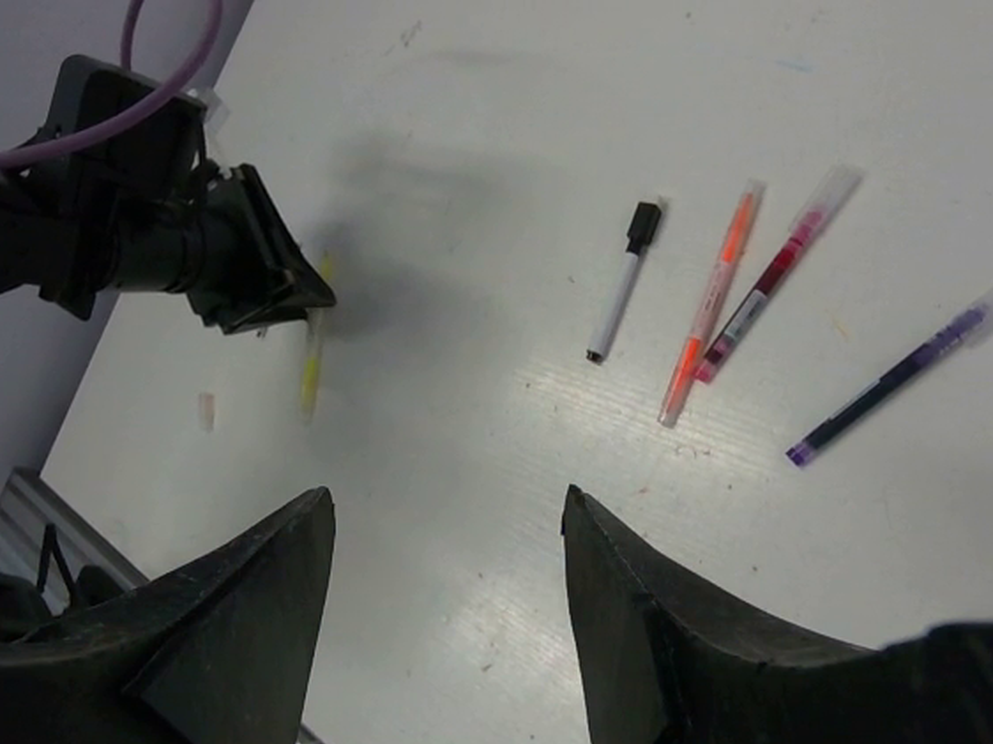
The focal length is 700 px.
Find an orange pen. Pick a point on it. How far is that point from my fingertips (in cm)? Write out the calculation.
Where the fingertips would meet: pixel (444, 506), depth ≈ 14.9 cm
Orange pen: pixel (741, 228), depth ≈ 40.4 cm
Ahead = object depth - fingertip depth = 40.4 - 14.9 = 25.5 cm
Right of the fingertips ≈ 16.4 cm
Down from the fingertips ≈ -13.0 cm
Straight-line distance = √(ahead² + right² + down²) = √(25.5² + 16.4² + (-13.0)²) = 33.0 cm
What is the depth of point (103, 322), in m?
0.774
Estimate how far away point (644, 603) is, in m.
0.087
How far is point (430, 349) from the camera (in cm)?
50.5
